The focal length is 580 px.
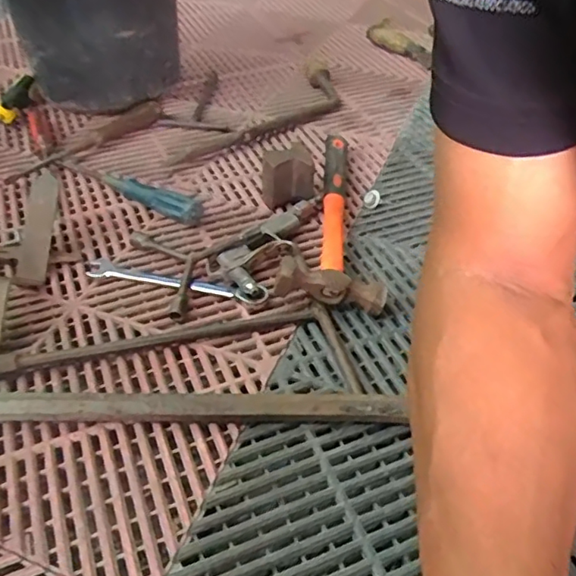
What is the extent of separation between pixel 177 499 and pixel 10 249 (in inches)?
13.00

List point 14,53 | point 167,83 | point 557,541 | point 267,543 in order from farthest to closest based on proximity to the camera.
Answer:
1. point 14,53
2. point 167,83
3. point 267,543
4. point 557,541

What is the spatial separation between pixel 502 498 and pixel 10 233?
0.555m

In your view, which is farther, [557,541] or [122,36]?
[122,36]

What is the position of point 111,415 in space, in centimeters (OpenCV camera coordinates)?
(-13.2, 9.5, 43.4)

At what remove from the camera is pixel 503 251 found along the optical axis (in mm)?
263

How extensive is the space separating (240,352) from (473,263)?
0.263 m

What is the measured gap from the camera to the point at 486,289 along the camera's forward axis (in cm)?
27.3

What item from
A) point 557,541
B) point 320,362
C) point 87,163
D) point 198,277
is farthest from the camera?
point 87,163

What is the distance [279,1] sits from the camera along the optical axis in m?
1.162

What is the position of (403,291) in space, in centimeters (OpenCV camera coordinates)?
(11.1, 0.3, 55.9)

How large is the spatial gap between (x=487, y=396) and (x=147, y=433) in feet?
0.899

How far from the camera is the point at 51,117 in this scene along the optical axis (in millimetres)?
852

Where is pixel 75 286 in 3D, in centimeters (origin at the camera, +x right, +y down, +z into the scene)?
(-20.6, -0.1, 56.2)

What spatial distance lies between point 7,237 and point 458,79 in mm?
525

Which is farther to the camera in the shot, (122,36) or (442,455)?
(122,36)

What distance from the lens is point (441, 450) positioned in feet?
0.830

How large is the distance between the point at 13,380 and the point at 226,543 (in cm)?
22.8

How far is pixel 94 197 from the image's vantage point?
0.669 metres

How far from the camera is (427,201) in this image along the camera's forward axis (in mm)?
664

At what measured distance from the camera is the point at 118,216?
0.644 metres

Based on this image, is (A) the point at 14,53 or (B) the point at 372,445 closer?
(B) the point at 372,445

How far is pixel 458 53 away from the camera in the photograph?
0.231m
